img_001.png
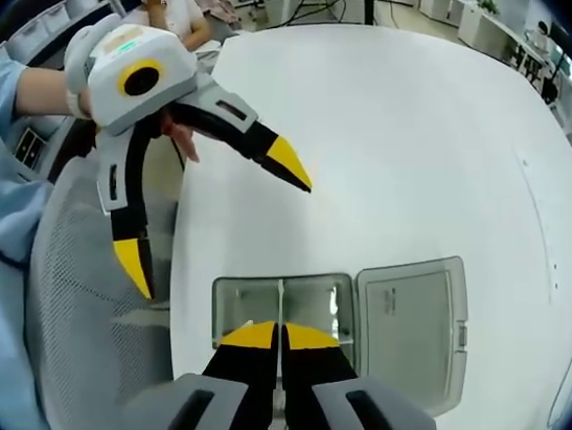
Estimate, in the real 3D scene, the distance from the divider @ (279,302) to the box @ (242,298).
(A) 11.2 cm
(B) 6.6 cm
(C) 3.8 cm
C

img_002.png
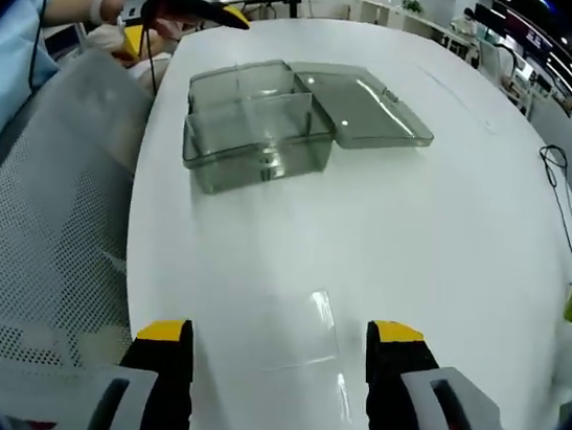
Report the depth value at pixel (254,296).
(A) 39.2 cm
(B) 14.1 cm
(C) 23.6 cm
B

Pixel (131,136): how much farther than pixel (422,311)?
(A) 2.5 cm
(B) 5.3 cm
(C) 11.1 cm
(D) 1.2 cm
C

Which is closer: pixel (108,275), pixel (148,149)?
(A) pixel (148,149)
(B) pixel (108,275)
B

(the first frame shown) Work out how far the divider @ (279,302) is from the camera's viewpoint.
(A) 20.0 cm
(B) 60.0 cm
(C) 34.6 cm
A

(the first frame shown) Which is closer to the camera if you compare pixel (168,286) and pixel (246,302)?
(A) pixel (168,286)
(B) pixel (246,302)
B

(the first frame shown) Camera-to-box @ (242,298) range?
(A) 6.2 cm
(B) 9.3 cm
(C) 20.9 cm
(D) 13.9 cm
C

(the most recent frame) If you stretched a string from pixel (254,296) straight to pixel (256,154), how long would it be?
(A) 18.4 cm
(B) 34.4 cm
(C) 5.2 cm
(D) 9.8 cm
D

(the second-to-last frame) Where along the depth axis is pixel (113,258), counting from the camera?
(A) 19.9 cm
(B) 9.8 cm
A

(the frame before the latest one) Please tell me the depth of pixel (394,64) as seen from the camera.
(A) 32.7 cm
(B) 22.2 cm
A

